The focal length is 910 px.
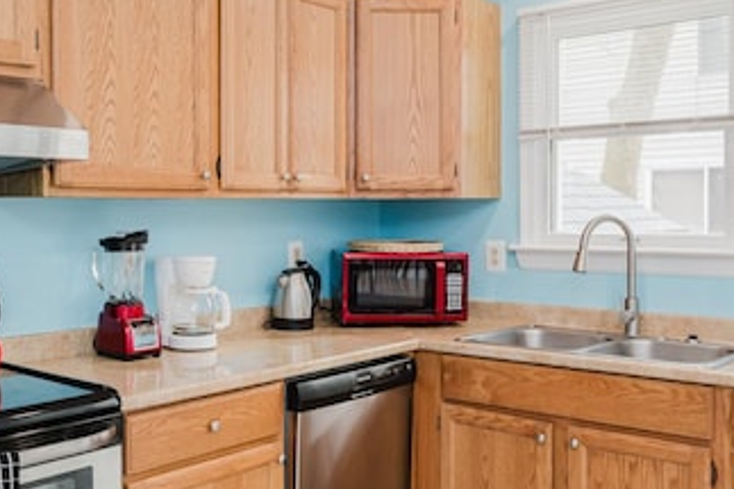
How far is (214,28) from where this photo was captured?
9.43ft

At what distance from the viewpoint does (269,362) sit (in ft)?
8.81

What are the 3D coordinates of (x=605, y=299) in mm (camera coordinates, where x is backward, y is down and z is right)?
(-3481, 201, 878)

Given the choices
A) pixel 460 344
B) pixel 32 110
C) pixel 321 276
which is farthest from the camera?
pixel 321 276

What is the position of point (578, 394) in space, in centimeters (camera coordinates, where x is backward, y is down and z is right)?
(-286, 46, 64)

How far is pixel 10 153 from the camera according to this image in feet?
6.96

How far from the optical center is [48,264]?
8.99 ft

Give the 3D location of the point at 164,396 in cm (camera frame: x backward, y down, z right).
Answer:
(-229, 39, -52)

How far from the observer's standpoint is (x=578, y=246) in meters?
3.47

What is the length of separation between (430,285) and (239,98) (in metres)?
1.07

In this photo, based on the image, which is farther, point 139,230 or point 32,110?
point 139,230

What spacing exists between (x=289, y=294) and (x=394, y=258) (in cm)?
42

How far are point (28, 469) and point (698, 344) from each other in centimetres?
223

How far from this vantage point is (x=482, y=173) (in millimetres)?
3618

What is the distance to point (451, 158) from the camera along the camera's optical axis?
11.3ft

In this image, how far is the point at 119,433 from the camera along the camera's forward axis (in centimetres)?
216

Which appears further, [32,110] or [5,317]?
[5,317]

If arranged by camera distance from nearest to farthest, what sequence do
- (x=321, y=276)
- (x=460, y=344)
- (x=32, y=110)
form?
(x=32, y=110) < (x=460, y=344) < (x=321, y=276)

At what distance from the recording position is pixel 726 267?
3.21 metres

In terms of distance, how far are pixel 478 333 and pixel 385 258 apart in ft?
1.45

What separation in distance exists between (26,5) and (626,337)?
2.28m

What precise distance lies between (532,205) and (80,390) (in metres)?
2.09

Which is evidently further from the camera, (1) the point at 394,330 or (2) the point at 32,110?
(1) the point at 394,330
